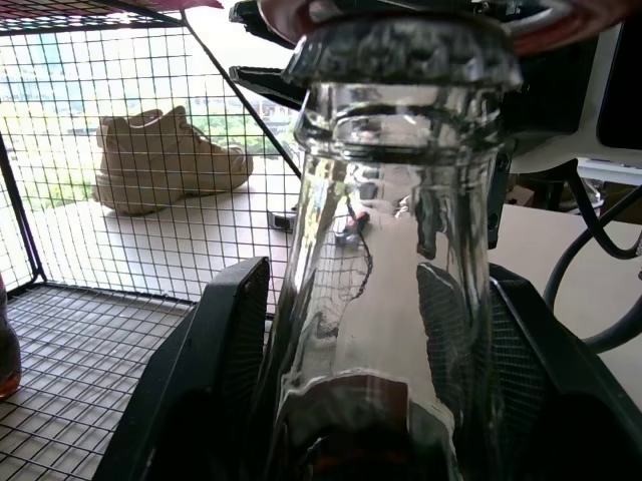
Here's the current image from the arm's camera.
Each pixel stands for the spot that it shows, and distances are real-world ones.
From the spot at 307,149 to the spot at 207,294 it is 33 mm.
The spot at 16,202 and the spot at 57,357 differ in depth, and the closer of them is the spot at 57,357.
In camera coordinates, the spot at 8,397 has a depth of 221 mm.
